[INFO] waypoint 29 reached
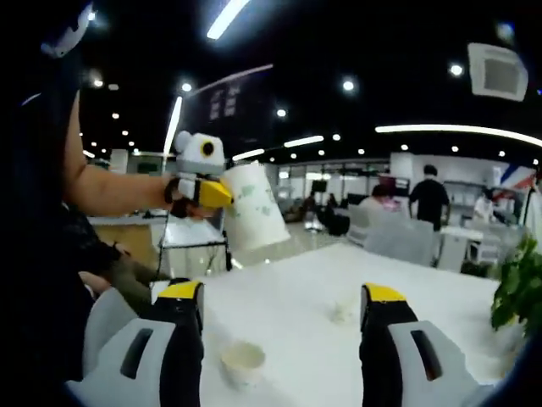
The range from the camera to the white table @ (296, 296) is 57 cm.
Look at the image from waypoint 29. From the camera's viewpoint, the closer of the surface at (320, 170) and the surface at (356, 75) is the surface at (356, 75).
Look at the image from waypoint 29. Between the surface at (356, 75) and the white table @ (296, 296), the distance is 272 cm.
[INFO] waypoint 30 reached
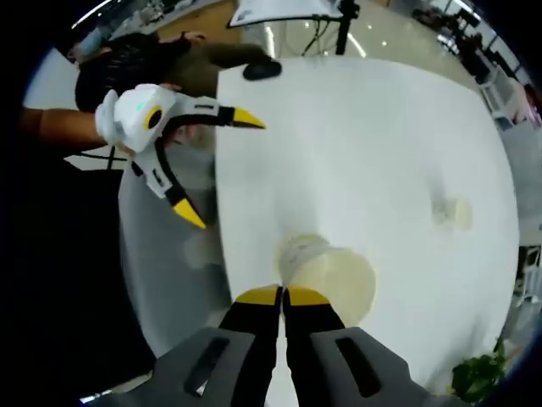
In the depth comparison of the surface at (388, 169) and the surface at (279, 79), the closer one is the surface at (388, 169).
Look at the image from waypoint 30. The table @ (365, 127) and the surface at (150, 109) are 37 cm apart.
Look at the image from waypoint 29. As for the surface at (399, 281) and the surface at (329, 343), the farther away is the surface at (399, 281).
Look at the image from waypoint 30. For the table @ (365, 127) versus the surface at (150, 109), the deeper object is the table @ (365, 127).
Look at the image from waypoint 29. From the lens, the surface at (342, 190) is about 531 cm away.
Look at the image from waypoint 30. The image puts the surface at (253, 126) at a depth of 23 cm.
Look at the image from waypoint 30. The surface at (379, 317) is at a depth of 27 cm.
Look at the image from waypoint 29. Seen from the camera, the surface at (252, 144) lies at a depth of 62 cm.
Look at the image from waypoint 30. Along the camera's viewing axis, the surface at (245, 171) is 33 cm out.
